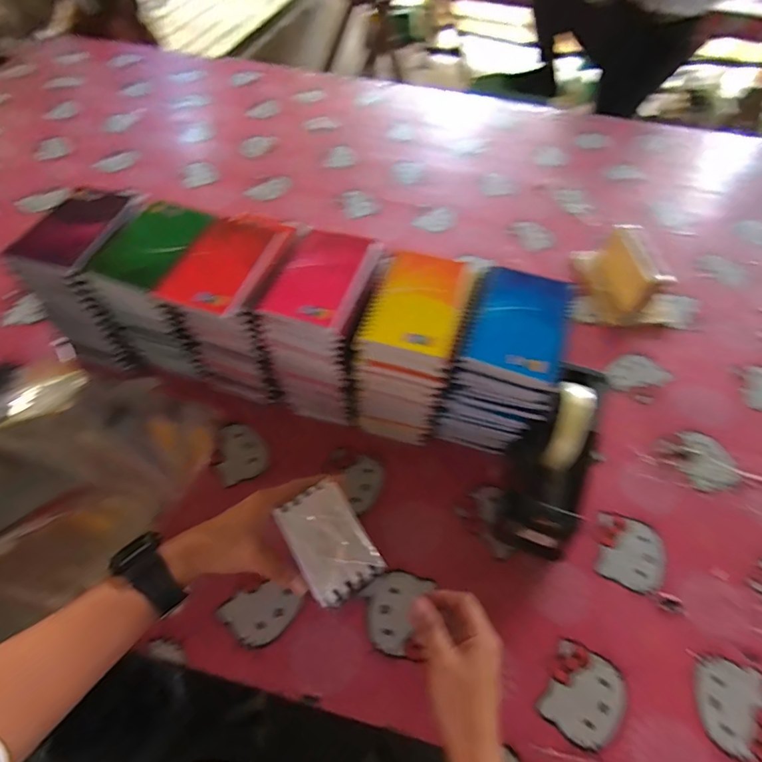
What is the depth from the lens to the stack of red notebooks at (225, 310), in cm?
55.0
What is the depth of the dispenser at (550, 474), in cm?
48.7
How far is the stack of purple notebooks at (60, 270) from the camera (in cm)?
57.6
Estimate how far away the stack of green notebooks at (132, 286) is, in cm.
56.3
